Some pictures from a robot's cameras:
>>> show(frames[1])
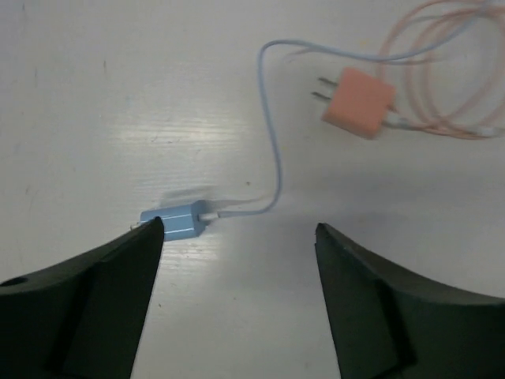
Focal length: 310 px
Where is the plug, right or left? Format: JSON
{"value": "right"}

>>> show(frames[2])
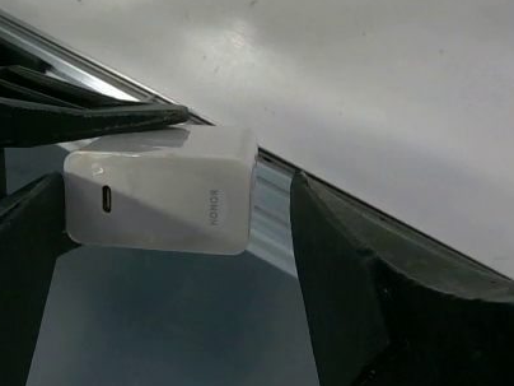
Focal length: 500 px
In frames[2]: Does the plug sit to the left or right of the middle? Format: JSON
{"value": "left"}

